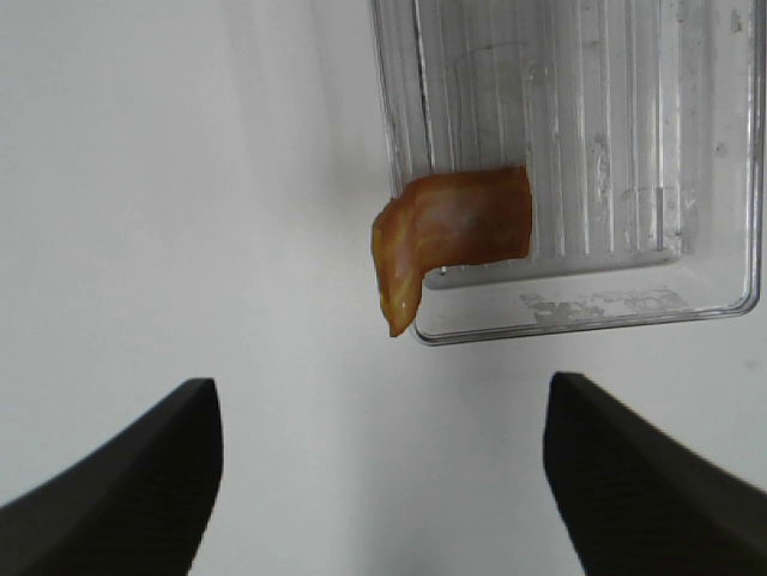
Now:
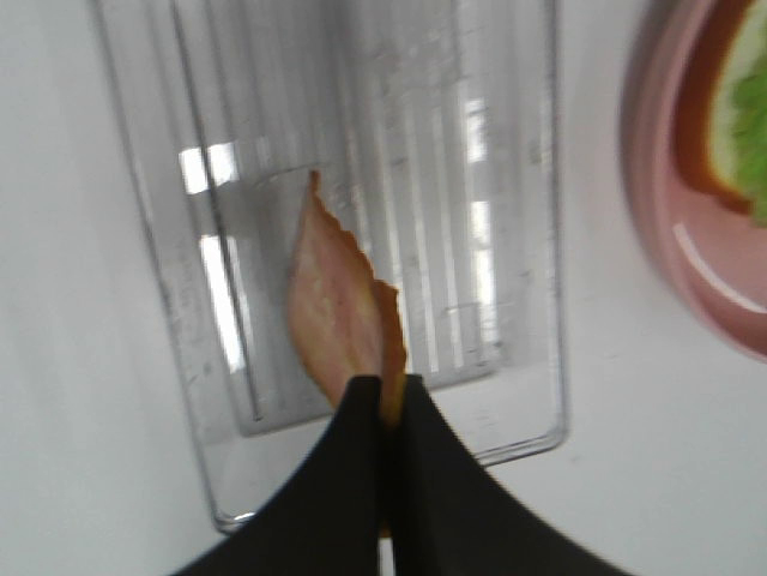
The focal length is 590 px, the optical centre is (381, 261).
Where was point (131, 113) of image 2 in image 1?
out of view
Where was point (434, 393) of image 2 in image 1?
[607, 272]
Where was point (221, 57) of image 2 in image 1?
out of view
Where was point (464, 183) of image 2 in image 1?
[655, 64]
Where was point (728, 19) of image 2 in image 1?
out of view
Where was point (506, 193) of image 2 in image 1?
[697, 75]
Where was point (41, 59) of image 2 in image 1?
out of view
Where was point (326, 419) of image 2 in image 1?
[502, 288]
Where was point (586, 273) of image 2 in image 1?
out of view
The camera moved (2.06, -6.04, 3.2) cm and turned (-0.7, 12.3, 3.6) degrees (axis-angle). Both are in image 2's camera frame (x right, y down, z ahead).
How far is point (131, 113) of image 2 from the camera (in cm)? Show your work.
In image 1: out of view, so can't triangulate
Depth by eye ≈ 21.0 cm
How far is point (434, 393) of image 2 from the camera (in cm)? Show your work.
In image 1: (607, 272)
Lens distortion: small
With the camera's turn undone = (607, 272) rotated by (0.7, -12.3, -3.6) degrees = (471, 255)
Parallax in y = 255 - 393 = -138 px
Pixels from centre = 255 - 261 = -6 px
Depth = (focal length × move down - pixels from centre × move ahead) / parallax = (590 × (-6.04) - (-6) × 3.2) / (-138) = (-3563.6 - (-19.2)) / (-138) = -3544.4 / (-138) = 25.7 cm
